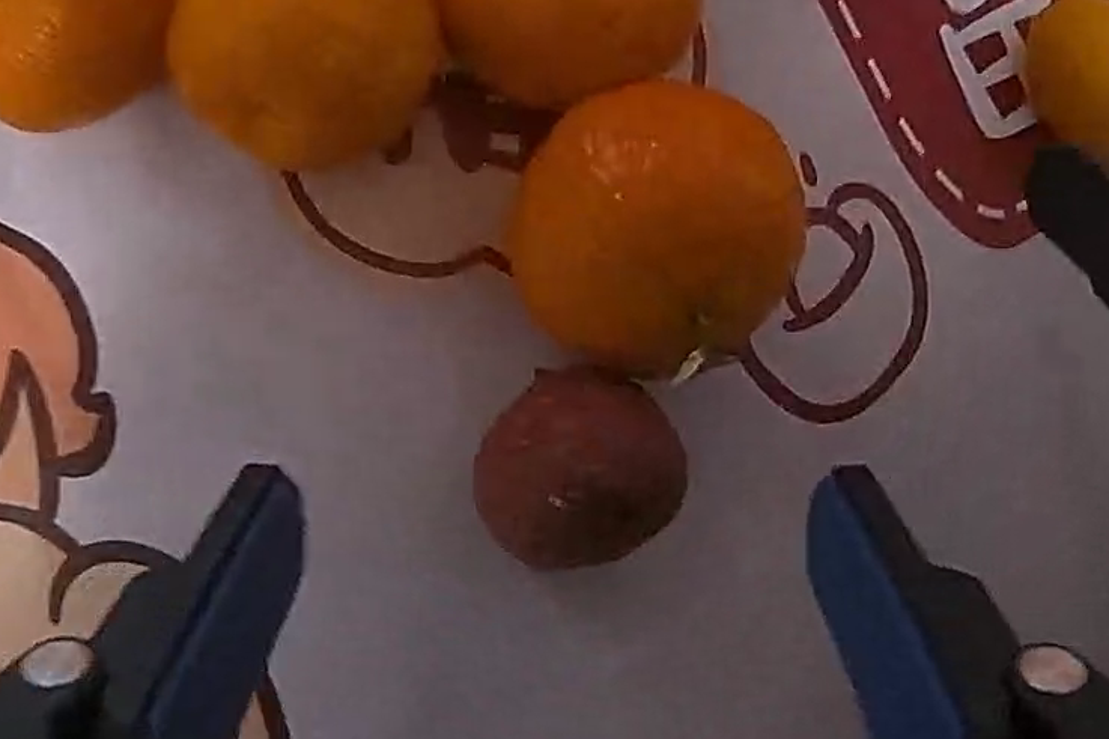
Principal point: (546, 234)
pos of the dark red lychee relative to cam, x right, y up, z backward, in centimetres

(0.5, -3.1, -12.7)

